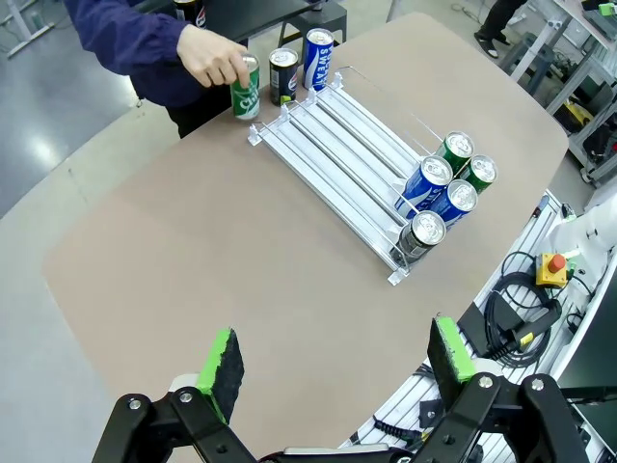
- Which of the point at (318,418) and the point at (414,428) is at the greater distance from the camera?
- The point at (414,428) sits farther back.
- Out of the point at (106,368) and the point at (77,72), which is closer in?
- The point at (106,368), by the look of it.
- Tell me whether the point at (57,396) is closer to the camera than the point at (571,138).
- yep
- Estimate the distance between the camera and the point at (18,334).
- The depth is 48.4 in.
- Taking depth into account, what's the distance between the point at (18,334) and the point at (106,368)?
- 52.5 in or so.
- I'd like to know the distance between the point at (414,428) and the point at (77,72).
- The distance is about 101.4 in.
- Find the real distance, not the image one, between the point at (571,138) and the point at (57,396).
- The distance is about 129.5 in.
